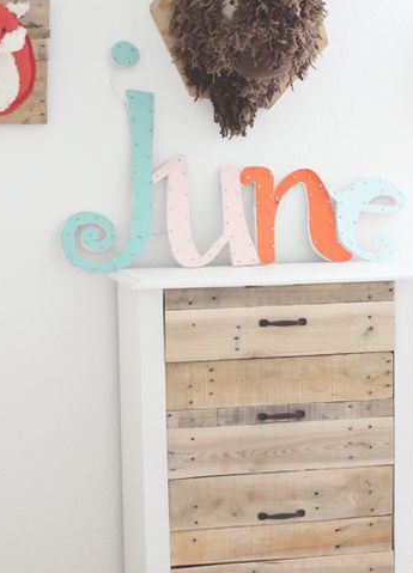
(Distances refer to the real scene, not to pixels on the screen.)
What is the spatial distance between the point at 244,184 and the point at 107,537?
103 centimetres

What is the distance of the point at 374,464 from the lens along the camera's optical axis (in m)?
3.02

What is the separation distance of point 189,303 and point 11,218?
596mm

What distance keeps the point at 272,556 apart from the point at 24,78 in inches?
54.0

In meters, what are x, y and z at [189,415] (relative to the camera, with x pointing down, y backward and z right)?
(0.31, -2.93, -0.04)

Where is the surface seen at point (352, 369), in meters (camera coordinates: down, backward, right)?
(0.20, -2.99, 0.36)

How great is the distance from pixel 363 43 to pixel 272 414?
43.0 inches

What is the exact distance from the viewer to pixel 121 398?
10.7 ft

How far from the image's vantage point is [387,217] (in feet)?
11.1

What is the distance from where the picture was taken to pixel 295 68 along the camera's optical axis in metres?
3.10

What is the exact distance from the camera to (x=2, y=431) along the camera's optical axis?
127 inches

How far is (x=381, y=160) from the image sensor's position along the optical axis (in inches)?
133

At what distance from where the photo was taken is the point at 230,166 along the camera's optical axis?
10.7ft

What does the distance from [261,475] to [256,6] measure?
1.16 metres

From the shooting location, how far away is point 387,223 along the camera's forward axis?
11.1 ft

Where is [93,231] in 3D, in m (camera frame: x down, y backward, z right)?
(-0.15, -3.22, -0.30)

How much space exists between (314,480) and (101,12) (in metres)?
1.34

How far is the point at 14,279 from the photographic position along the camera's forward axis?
3.22 m
